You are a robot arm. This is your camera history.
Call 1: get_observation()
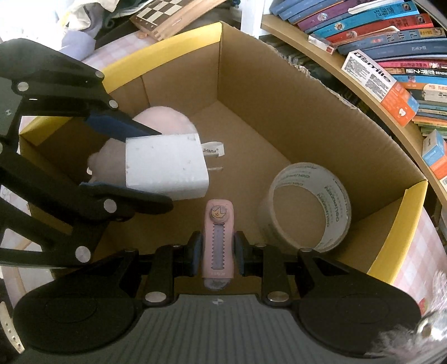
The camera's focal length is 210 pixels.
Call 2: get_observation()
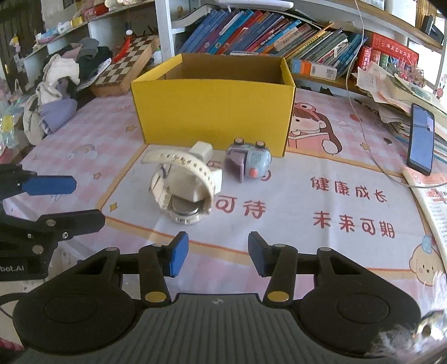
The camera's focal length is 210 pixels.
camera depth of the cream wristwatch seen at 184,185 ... 225 millimetres.
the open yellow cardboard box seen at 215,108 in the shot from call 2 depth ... 277 millimetres.
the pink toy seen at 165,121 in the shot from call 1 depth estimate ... 165 millimetres.
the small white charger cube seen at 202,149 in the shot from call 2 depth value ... 295 millimetres.
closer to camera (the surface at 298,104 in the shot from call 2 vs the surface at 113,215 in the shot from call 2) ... The surface at 113,215 in the shot from call 2.
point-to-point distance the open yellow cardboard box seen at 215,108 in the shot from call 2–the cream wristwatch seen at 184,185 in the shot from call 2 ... 123 millimetres.
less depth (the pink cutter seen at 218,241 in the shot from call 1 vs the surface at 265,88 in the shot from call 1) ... The pink cutter seen at 218,241 in the shot from call 1.
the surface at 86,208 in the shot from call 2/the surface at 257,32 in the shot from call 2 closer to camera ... The surface at 86,208 in the shot from call 2.
